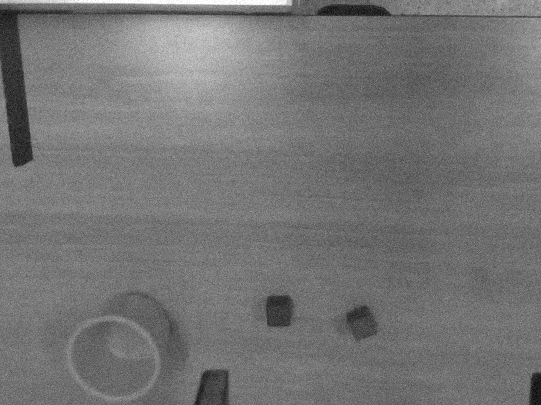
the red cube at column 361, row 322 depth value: 56 cm.
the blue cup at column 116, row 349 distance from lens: 61 cm.
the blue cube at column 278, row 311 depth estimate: 56 cm.
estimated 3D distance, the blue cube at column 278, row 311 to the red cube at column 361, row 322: 9 cm.
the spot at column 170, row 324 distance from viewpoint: 60 cm.
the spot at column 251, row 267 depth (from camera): 58 cm.
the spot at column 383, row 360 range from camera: 60 cm.
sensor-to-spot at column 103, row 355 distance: 59 cm.
